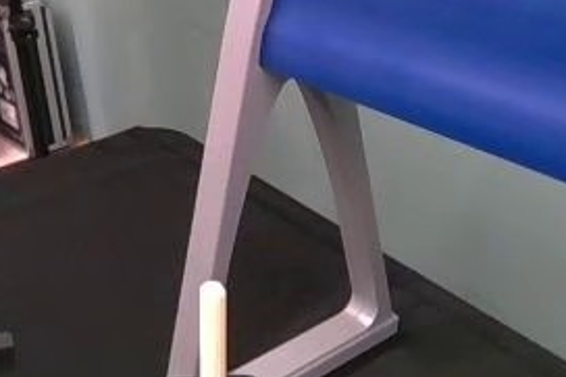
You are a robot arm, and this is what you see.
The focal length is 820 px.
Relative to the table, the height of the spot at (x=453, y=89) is 22.4 centimetres.
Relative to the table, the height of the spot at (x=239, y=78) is 20.2 centimetres.
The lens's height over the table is 34.6 centimetres.
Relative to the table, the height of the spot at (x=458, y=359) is 0.0 centimetres.
